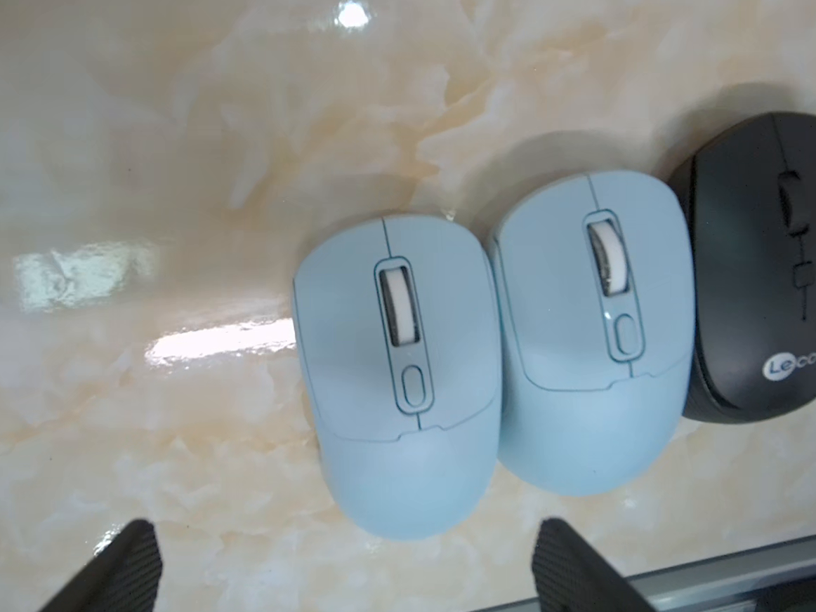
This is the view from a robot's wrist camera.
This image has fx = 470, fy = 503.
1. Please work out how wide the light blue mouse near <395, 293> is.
5.5 cm
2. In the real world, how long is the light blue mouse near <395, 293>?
9.1 cm
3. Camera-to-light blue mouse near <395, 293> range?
12.7 cm
